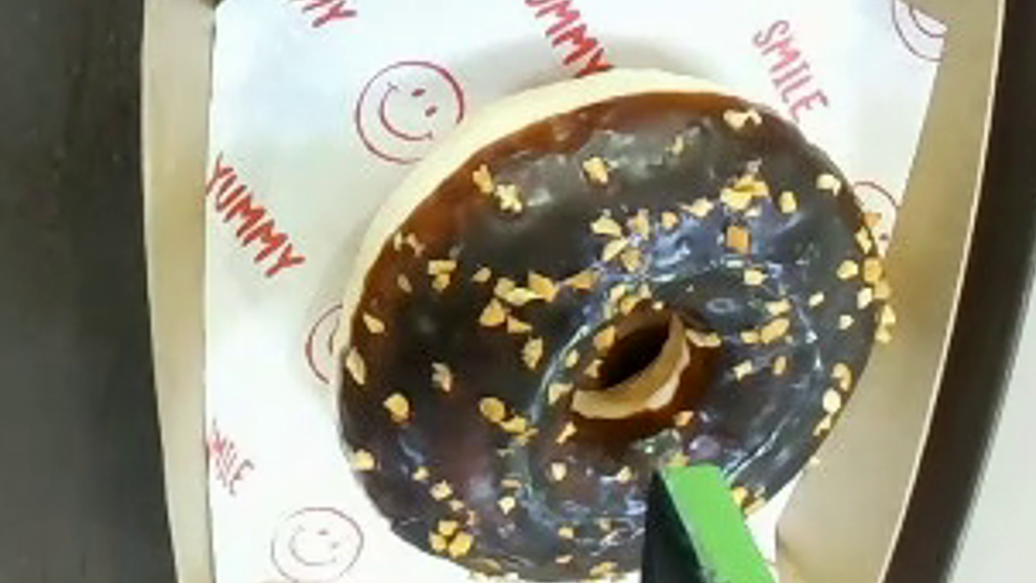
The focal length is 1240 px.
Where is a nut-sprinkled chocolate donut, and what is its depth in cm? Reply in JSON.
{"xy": [622, 282], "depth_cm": 18.1}
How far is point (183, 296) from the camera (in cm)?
19.2
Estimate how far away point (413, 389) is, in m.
0.188
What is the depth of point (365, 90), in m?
0.186
